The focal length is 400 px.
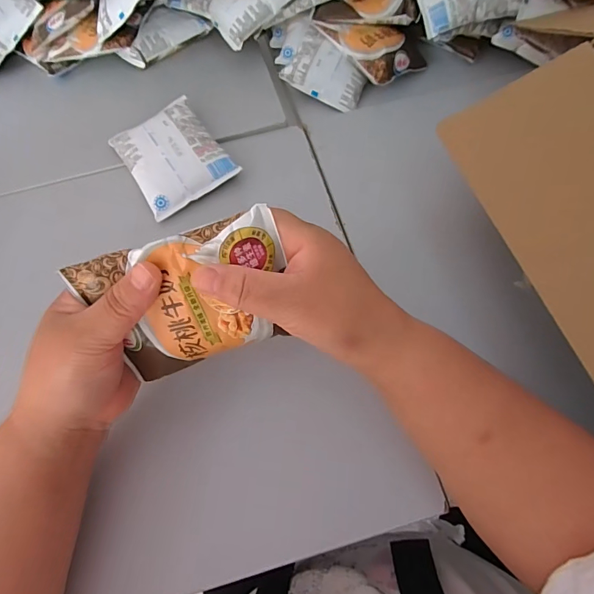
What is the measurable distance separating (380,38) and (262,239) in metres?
0.35

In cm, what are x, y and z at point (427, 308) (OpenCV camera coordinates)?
(12.3, 1.0, 37.3)

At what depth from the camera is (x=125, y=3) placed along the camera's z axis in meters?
0.43

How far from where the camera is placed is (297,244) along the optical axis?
236 mm

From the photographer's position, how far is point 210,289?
0.738 ft

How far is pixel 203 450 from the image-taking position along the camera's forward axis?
321 millimetres

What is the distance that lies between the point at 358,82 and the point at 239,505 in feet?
1.47

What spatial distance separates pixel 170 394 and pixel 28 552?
127 millimetres

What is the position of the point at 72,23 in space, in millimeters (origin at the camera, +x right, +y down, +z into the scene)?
(-272, -331, 475)

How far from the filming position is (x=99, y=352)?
0.23 metres

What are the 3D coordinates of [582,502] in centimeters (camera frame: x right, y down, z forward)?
(15.6, 11.2, 21.9)

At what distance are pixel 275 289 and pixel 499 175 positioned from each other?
22.5cm

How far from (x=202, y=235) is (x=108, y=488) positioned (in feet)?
0.71

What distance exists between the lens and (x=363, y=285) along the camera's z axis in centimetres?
23.1

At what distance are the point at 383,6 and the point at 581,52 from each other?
0.739 feet

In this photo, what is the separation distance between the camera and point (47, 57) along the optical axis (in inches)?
19.43

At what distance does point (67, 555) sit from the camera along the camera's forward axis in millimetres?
268

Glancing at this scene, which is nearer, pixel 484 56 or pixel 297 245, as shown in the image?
pixel 297 245

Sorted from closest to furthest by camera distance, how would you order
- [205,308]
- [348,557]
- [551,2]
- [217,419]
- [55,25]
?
[205,308], [217,419], [348,557], [551,2], [55,25]

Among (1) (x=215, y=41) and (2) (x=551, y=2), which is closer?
(2) (x=551, y=2)

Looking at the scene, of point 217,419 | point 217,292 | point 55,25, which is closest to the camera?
point 217,292

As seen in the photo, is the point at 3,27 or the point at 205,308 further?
the point at 3,27

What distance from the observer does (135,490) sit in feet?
1.02
